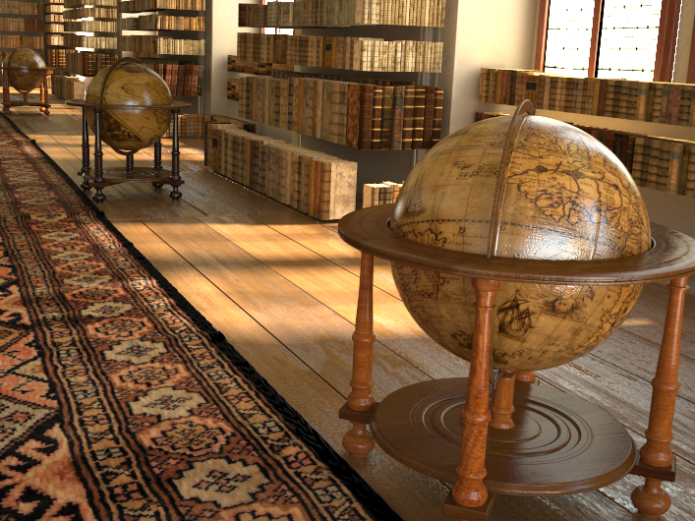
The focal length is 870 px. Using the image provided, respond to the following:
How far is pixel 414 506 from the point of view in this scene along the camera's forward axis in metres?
3.15

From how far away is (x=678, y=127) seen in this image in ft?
23.1

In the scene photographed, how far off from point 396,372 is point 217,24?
11.9m

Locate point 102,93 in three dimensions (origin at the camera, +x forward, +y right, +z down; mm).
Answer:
(8541, -2426, -1651)

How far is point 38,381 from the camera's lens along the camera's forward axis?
159 inches

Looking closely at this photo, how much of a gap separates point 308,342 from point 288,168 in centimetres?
418

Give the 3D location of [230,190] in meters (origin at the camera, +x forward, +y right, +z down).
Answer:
(9.79, -1.32, -0.79)

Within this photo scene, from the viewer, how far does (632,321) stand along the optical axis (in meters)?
5.48

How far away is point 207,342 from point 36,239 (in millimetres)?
2869

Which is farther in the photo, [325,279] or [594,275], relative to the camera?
[325,279]

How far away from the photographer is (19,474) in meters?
3.19

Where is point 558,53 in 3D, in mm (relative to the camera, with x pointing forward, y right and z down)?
(8251, 1996, -1956)

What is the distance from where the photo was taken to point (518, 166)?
2758 mm

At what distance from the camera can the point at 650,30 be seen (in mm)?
7209

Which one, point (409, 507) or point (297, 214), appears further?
point (297, 214)

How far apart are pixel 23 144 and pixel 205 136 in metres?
3.44

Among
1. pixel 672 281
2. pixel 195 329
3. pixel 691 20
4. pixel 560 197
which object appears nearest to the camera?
pixel 560 197

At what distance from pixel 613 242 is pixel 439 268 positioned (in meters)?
0.58

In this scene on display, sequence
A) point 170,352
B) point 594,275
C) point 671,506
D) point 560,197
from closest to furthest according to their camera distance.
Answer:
1. point 594,275
2. point 560,197
3. point 671,506
4. point 170,352

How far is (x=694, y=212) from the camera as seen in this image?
6.96 metres

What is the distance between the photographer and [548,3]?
833 cm

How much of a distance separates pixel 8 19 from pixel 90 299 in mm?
26918

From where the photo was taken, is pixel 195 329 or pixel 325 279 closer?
pixel 195 329
